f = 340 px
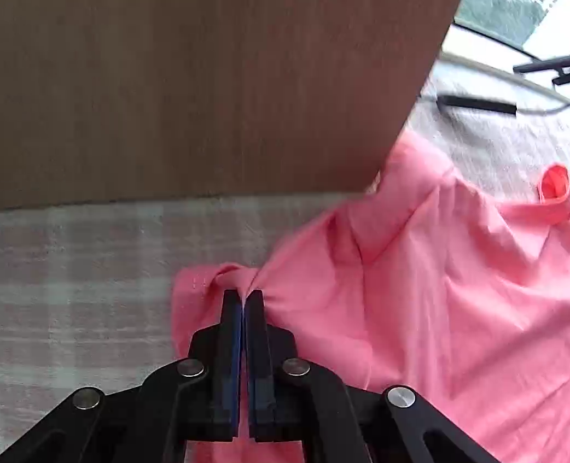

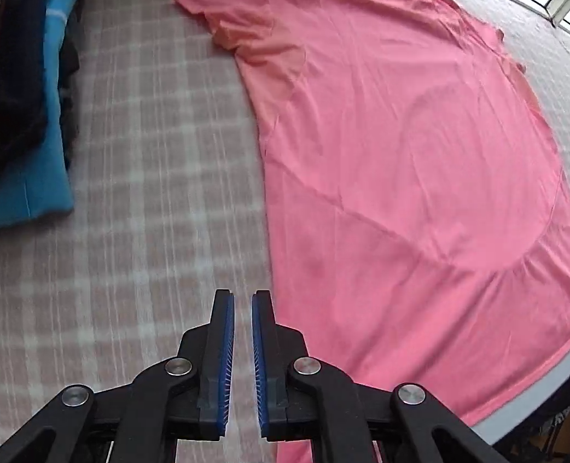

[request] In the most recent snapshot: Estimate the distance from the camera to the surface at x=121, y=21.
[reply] 335 millimetres
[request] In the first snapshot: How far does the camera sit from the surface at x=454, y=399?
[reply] 144 millimetres
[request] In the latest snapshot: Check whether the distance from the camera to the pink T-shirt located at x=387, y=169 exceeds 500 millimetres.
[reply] No
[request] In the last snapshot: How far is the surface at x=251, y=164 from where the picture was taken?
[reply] 310 millimetres
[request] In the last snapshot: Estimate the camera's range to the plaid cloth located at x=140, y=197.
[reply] 278 millimetres
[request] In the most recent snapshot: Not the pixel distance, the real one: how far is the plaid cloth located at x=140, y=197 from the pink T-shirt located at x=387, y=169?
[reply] 245 millimetres
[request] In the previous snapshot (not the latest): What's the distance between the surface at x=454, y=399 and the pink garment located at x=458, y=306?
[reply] 50 millimetres
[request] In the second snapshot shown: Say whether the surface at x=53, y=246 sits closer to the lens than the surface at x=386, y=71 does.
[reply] Yes
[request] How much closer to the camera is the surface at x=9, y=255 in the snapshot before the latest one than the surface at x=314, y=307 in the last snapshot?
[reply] 158 millimetres
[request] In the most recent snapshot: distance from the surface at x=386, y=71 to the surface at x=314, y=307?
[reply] 305 millimetres
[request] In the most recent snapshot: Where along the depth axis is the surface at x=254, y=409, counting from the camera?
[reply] 249 millimetres
